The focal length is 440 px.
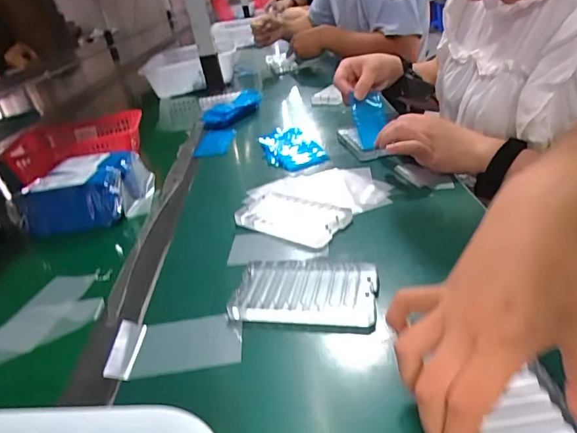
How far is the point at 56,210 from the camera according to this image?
0.558 meters

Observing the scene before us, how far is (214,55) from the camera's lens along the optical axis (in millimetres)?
1059

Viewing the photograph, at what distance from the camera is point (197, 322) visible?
0.372 m

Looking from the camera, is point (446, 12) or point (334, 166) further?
point (446, 12)

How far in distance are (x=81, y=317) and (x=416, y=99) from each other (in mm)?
597

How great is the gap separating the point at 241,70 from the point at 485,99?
843mm

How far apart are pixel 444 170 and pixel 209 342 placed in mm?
353

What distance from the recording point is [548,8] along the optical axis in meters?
0.487

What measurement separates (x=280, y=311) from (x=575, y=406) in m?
0.204

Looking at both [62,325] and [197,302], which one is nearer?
[62,325]

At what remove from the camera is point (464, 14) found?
2.086ft

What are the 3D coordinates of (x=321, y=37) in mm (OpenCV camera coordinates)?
(85, -461, 1131)

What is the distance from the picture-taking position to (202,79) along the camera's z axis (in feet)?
3.692

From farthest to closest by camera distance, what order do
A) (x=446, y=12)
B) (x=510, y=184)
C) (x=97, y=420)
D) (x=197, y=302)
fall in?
(x=446, y=12) → (x=197, y=302) → (x=510, y=184) → (x=97, y=420)

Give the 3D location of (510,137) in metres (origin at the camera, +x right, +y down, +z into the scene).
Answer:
(0.266, -0.094, 0.521)

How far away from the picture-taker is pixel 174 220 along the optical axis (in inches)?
21.66

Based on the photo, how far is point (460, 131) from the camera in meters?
0.546

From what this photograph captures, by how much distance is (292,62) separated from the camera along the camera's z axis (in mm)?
1212

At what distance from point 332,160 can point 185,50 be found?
0.875 m

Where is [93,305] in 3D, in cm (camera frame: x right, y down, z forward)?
(-18.4, 8.4, 41.5)

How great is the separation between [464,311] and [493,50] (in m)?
0.464

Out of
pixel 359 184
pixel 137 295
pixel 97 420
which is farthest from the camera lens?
pixel 359 184
